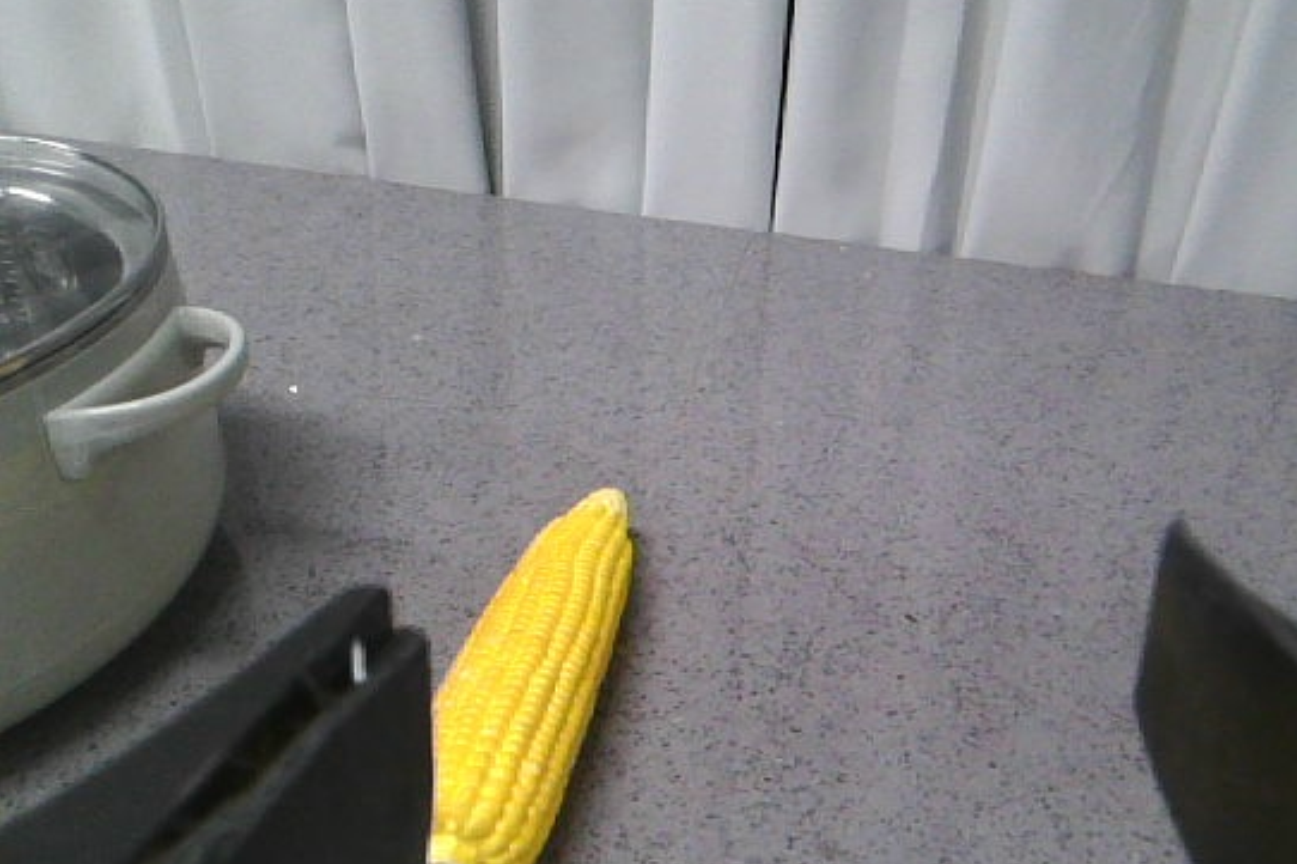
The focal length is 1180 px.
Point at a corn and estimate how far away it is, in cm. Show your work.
Pixel: (520, 688)
Edges: (451, 668), (590, 714)
Size in the image = √((590 − 451)² + (714 − 668)²) = 146 px
Real size ≈ 4.7 cm
Depth = focal length × real size / size in the image = 1180 × 4.7 / 146 = 38.0 cm
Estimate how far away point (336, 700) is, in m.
0.095
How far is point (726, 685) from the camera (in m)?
0.443
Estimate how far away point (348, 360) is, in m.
0.623
